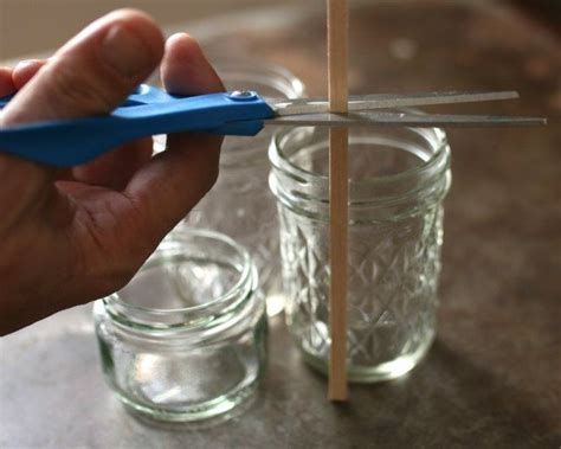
From this vantage point, how far off is the jar rim located at (366,180)? Report lengths in cm.
I'd say 50.9 centimetres.
Determine the distance from the jar rim located at (366,180) to the point at (432,31). Report lengths in cm.
Straight line: 27.8 centimetres.
How far off is the point at (432,31) from whoever took this picture? Report lengths in cm.
The point at (432,31) sits about 76.7 centimetres away.
